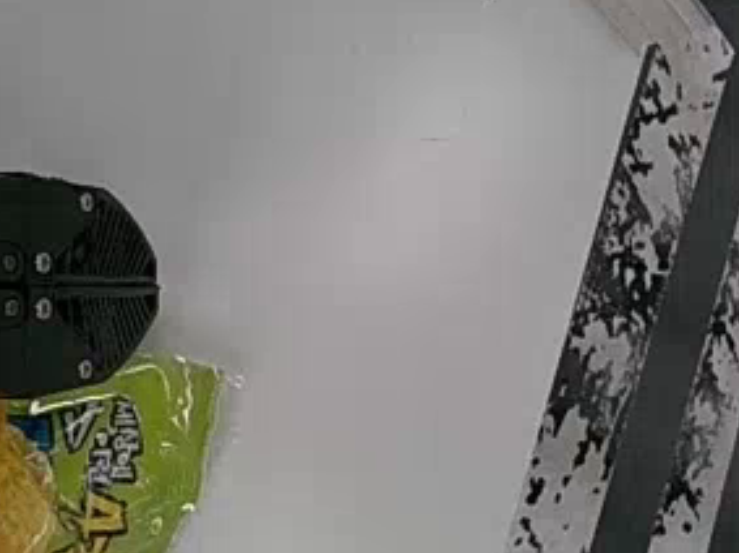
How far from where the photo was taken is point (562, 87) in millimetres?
349

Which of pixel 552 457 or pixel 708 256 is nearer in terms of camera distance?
pixel 552 457

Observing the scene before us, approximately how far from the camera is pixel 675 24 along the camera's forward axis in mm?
370

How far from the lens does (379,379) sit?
0.921ft

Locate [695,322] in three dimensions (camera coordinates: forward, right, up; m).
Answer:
(1.996, 1.108, -0.157)

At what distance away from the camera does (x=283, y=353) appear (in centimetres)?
25.0

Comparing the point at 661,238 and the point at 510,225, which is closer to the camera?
the point at 510,225

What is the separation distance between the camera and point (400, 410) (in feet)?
0.947

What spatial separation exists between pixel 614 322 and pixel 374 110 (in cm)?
162.8

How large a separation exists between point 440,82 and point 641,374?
1.766m

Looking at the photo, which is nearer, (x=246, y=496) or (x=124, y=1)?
(x=124, y=1)

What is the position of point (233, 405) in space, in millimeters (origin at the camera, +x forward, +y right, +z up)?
(237, -58, -55)

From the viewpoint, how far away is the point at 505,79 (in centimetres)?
32.2

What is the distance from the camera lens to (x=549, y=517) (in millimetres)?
1586

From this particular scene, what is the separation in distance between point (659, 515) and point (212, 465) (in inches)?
82.70

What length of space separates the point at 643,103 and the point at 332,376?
1.791 meters

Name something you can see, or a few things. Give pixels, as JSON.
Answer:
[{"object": "green bag", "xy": [142, 463]}]

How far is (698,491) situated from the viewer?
207.2 cm
